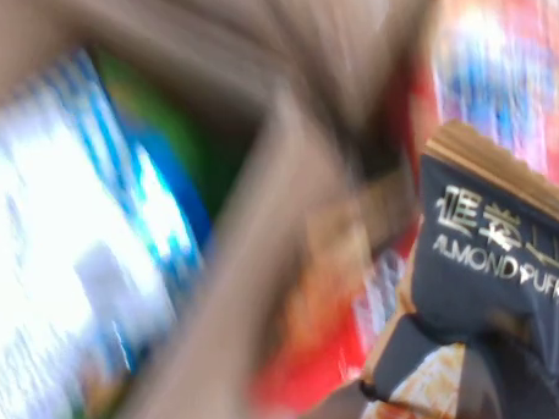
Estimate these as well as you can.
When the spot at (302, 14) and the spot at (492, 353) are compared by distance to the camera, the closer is the spot at (492, 353).
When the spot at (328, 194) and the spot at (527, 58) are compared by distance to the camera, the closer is the spot at (328, 194).
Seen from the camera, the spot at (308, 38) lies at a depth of 33 centimetres.
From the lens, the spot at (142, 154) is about 34 centimetres away.
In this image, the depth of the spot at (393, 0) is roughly 35 centimetres.
